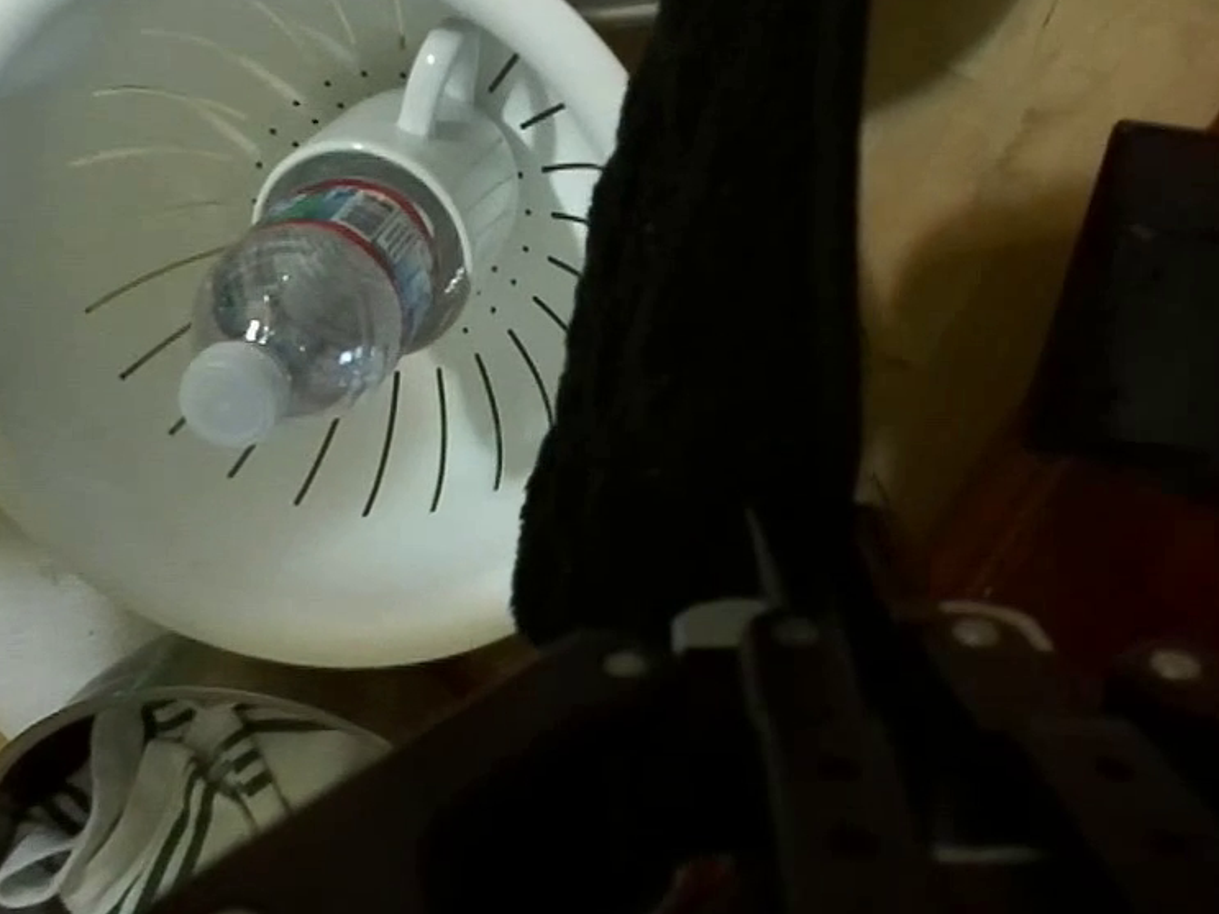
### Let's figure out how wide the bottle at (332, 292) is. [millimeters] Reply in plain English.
The physical width of the bottle at (332, 292) comes out to 60 millimeters.

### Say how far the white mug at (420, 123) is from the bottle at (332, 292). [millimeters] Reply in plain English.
Straight-line distance, the white mug at (420, 123) to the bottle at (332, 292): 93 millimeters.

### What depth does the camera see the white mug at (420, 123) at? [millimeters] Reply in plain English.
The distance between the lens and the white mug at (420, 123) is 421 millimeters.

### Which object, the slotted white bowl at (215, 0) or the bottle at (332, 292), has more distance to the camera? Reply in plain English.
Given the slotted white bowl at (215, 0) and the bottle at (332, 292), the farther one from the lens is the slotted white bowl.

